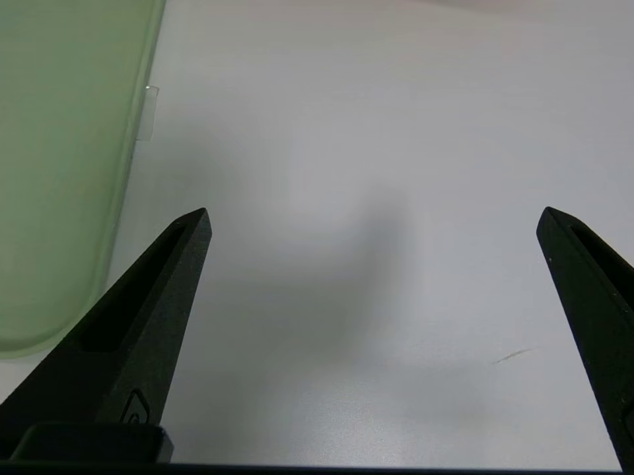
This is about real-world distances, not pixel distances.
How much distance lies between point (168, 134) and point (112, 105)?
0.03 metres

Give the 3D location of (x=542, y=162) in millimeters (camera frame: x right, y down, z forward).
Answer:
(129, -43, 239)

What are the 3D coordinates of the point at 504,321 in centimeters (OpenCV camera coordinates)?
(9.5, 4.3, 21.3)

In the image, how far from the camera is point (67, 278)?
0.652ft

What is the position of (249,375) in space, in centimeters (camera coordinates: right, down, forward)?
(-3.0, 6.3, 19.6)

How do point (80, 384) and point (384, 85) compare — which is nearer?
point (80, 384)

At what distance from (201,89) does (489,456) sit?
0.763ft

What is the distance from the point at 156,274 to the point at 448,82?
0.21 metres

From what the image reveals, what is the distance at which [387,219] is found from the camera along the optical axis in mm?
221

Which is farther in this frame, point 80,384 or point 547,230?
point 547,230

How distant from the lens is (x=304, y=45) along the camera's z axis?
0.24 meters

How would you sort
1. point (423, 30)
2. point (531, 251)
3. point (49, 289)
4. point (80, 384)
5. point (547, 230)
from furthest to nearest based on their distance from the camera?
point (423, 30), point (531, 251), point (49, 289), point (547, 230), point (80, 384)

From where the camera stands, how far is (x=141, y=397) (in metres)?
0.07

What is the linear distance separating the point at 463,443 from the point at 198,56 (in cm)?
23.8

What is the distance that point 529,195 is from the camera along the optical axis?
0.23m

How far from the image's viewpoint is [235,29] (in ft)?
0.79

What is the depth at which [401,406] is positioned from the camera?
0.20 meters

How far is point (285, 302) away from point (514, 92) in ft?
0.60

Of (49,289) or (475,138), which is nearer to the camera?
(49,289)

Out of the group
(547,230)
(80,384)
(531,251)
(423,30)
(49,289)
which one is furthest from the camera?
(423,30)

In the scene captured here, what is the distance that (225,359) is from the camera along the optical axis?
7.74 inches

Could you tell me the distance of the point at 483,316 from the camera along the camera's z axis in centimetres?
21.3
